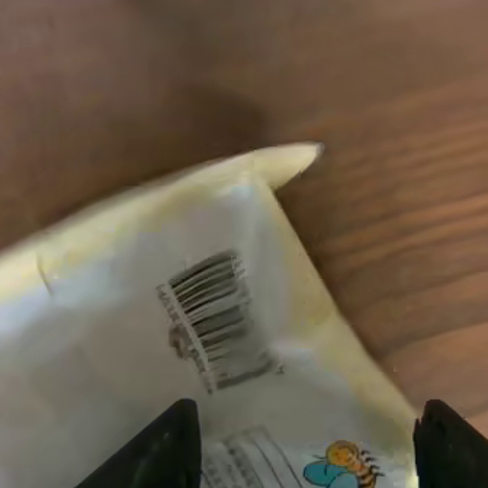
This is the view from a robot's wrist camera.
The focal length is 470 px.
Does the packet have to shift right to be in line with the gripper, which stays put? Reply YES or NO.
YES
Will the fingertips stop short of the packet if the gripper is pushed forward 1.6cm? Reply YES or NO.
YES
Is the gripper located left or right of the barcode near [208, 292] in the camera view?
right
